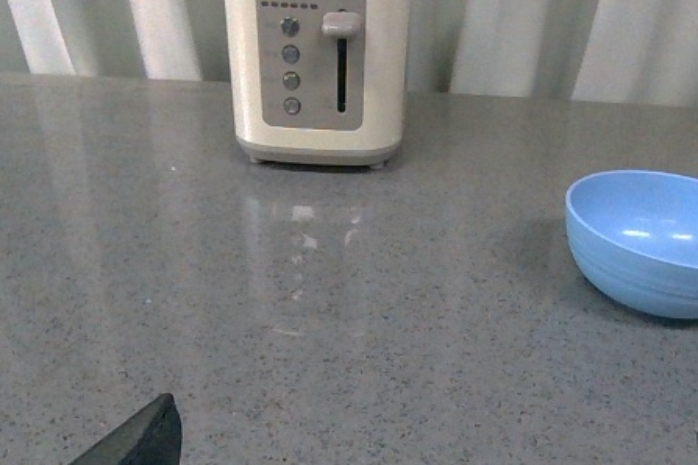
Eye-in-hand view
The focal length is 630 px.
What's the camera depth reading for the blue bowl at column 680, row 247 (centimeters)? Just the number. 42.8
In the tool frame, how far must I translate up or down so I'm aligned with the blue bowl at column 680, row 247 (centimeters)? down by 12.1
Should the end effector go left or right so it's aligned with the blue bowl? right
